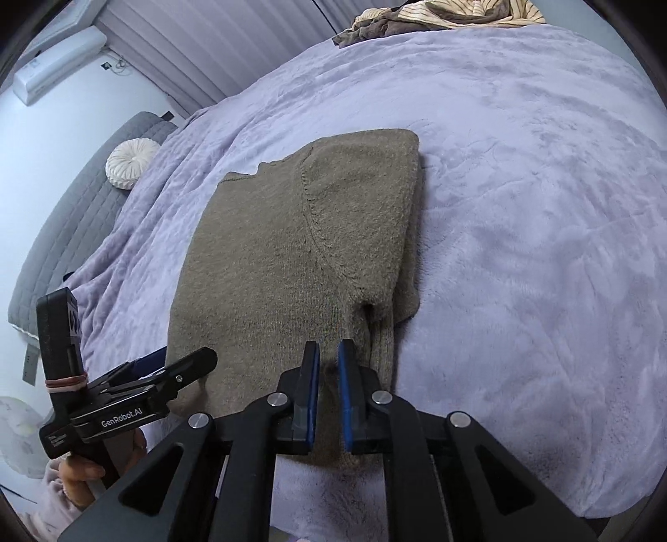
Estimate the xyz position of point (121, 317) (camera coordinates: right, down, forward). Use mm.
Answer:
(-475, 77, 451)

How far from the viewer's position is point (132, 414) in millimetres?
109

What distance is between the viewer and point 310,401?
8.1cm

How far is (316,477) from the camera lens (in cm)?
11.1

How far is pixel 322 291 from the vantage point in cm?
13.8

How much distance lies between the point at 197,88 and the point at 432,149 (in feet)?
7.65

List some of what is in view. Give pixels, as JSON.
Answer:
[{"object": "wall air conditioner", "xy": [58, 59]}]

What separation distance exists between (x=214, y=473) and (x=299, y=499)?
84 millimetres

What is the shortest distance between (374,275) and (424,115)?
0.22 meters

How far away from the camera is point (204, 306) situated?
0.18m

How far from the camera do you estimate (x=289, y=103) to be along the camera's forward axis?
1.559ft

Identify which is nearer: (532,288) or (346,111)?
(532,288)

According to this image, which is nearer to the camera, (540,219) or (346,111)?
(540,219)

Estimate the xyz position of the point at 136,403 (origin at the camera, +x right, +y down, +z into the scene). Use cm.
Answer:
(-11.6, 7.2, 11.1)

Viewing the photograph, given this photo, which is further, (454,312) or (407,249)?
(407,249)

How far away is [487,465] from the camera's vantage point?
4.8 cm

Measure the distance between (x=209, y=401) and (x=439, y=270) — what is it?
0.17m

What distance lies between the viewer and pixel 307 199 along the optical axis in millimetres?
177
